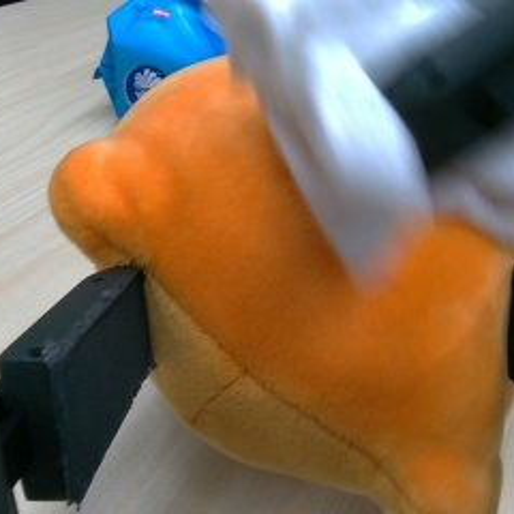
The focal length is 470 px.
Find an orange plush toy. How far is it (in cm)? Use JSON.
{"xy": [333, 378], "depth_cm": 7.9}
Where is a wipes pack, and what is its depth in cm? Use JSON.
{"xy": [163, 31], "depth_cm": 27.7}
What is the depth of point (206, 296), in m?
0.085
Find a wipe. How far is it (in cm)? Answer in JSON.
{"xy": [318, 50], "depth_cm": 6.3}
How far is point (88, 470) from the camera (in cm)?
6.9
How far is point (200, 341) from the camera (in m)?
0.086
